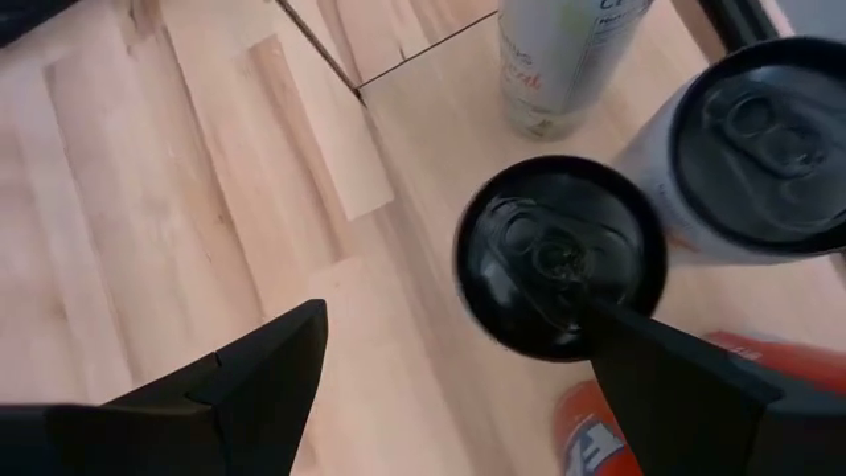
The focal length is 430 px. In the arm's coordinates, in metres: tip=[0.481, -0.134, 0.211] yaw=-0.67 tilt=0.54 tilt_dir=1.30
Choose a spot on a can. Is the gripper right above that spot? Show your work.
Can: at (732, 159)
Spot straight below the gripper: (467, 312)
Gap right in the picture: about 0.068 m
Gap up in the picture: about 0.038 m
Picture right, in the arm's axes = (cos(yaw), sin(yaw)) = (cos(-0.67), sin(-0.67)) = (0.784, -0.621)
Picture up, in the arm's axes = (-sin(yaw), cos(yaw)) = (0.621, 0.784)
Move = gap right * picture right + gap up * picture up = 0.068 * (0.784, -0.621) + 0.038 * (0.621, 0.784) = (0.077, -0.012) m
New position = tip + move = (0.481, -0.134) + (0.077, -0.012) = (0.558, -0.146) m
Distance to move = sqrt(0.077^2 + (-0.012)^2) = 0.078 m
Lined up (within 0.02 m)? 0.078 >= 0.02, so no
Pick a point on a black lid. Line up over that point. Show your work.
Black lid: at (559, 238)
Spot straight below the gripper: (467, 312)
Gap right in the picture: about 0.024 m
Gap up in the picture: about 0.019 m
Picture right, in the arm's axes = (cos(yaw), sin(yaw)) = (cos(-0.67), sin(-0.67)) = (0.784, -0.621)
Picture up, in the arm's axes = (-sin(yaw), cos(yaw)) = (0.621, 0.784)
Move = gap right * picture right + gap up * picture up = 0.024 * (0.784, -0.621) + 0.019 * (0.621, 0.784) = (0.031, 0.000) m
New position = tip + move = (0.481, -0.134) + (0.031, 0.000) = (0.512, -0.134) m
Distance to move = sqrt(0.031^2 + 0.000^2) = 0.031 m
Lined up before the move (within 0.02 m)? 0.031 >= 0.02, so no
